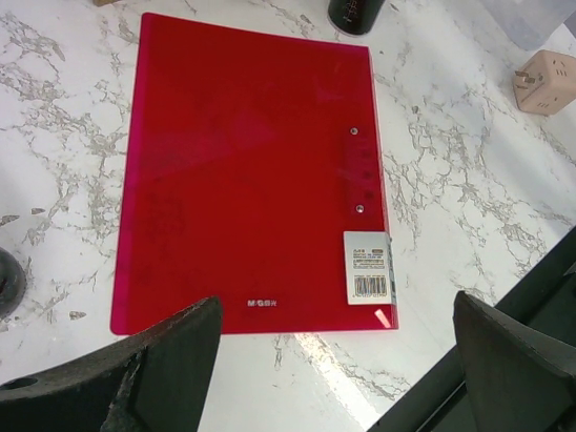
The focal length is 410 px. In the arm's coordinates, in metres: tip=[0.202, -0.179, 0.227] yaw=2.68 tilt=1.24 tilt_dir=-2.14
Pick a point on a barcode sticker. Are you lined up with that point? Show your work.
Barcode sticker: pixel (370, 283)
Going straight down, the gripper lands at: (259, 361)
Gap right in the image ≈ 0.096 m
Gap up in the image ≈ 0.071 m
Image right, in the arm's axes = (cos(yaw), sin(yaw)) = (cos(2.68), sin(2.68)) = (-0.895, 0.445)
Image up, in the arm's axes = (-sin(yaw), cos(yaw)) = (-0.445, -0.895)
Move = gap right × image right + gap up × image up = 0.096 × (-0.895, 0.445) + 0.071 × (-0.445, -0.895) = (-0.118, -0.021) m
New position = tip + move = (0.202, -0.179) + (-0.118, -0.021) = (0.084, -0.200) m
Distance to move = √((-0.118)² + (-0.021)²) = 0.120 m
Lined up (within 0.02 m)? 0.120 ≥ 0.02, so no
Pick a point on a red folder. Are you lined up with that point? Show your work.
Red folder: pixel (253, 163)
Going straight down, the gripper lands at: (259, 361)
Gap right in the image ≈ -0.018 m
Gap up in the image ≈ 0.180 m
Image right, in the arm's axes = (cos(yaw), sin(yaw)) = (cos(2.68), sin(2.68)) = (-0.895, 0.445)
Image up, in the arm's axes = (-sin(yaw), cos(yaw)) = (-0.445, -0.895)
Move = gap right × image right + gap up × image up = -0.018 × (-0.895, 0.445) + 0.180 × (-0.445, -0.895) = (-0.064, -0.169) m
New position = tip + move = (0.202, -0.179) + (-0.064, -0.169) = (0.138, -0.348) m
Distance to move = √((-0.064)² + (-0.169)²) = 0.181 m
Lined up (within 0.02 m)? 0.181 ≥ 0.02, so no
